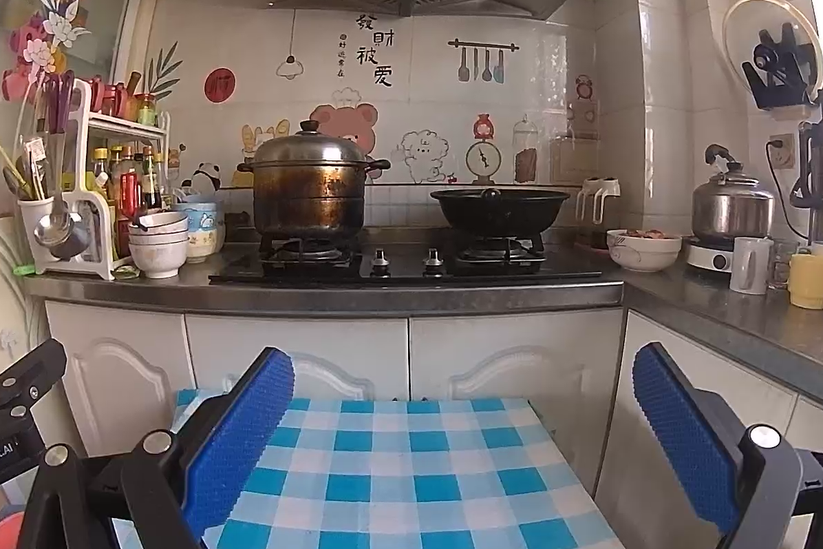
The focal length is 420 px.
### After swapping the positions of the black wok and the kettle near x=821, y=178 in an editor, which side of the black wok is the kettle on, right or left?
left

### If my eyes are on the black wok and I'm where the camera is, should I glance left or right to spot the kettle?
right

